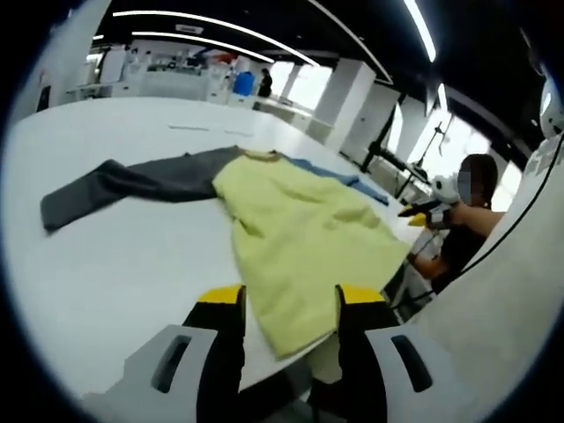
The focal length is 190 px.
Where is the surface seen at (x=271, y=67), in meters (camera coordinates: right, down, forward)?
(-0.632, -5.121, 5.358)

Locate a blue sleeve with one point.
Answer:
(339, 174)

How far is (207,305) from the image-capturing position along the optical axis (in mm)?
81

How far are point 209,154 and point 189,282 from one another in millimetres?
295

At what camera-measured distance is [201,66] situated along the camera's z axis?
13.408ft

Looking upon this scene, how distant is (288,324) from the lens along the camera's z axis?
15.2 centimetres

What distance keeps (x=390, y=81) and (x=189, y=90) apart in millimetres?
4752

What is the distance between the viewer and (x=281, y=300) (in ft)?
0.56

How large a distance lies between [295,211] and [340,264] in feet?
0.36

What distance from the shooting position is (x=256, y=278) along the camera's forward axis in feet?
0.60

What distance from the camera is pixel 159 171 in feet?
0.82

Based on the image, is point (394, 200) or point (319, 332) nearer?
point (319, 332)

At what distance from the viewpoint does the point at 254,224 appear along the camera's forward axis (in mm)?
240

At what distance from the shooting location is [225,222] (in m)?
0.24

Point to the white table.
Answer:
(115, 264)

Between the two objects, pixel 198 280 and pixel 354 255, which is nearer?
pixel 198 280

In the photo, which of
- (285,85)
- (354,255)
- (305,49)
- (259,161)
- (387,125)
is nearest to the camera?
(354,255)

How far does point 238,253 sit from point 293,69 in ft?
22.10

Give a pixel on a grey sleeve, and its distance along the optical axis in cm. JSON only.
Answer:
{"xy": [132, 181], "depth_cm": 19.7}

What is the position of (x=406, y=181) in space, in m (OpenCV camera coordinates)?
(1.191, -0.280, 1.618)
